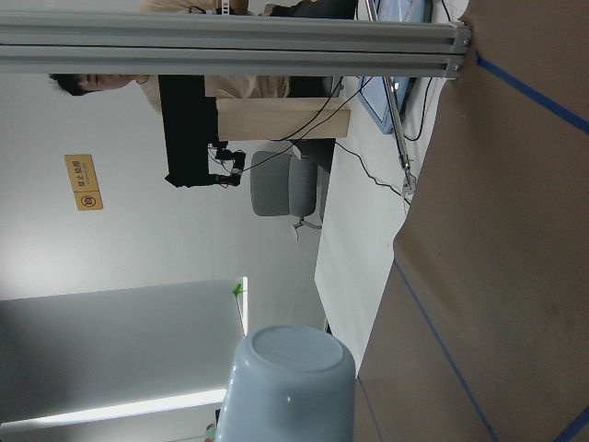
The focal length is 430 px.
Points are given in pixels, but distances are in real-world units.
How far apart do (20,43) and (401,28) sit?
1.402 feet

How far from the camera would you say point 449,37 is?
21.20 inches

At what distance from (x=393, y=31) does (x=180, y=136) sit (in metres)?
0.83

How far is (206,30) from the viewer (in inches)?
18.82

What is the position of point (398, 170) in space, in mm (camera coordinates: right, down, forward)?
(242, -115, 1008)

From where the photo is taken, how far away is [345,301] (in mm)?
1433

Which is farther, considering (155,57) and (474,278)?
(474,278)

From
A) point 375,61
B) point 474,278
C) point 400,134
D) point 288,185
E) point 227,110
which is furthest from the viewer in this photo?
point 288,185

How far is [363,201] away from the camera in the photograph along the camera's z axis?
1232 millimetres

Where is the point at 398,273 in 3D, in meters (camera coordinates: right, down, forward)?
(0.195, 0.104, 0.811)

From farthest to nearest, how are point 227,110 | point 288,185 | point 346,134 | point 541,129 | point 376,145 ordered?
point 288,185, point 346,134, point 227,110, point 376,145, point 541,129

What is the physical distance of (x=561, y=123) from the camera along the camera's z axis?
424mm

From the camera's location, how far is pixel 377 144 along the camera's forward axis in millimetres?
1106

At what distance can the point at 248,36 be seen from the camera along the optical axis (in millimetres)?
492

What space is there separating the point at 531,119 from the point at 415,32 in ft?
0.57

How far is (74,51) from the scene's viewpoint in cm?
45.7

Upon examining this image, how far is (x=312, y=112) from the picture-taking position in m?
1.27

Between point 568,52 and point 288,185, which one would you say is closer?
point 568,52

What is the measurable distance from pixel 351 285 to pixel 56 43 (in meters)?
1.10

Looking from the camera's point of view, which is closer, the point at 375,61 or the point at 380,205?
the point at 375,61

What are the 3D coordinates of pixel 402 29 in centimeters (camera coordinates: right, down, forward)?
(13.1, -23.3, 52.0)

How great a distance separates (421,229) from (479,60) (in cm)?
28.1

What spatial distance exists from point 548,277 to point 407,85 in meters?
0.55
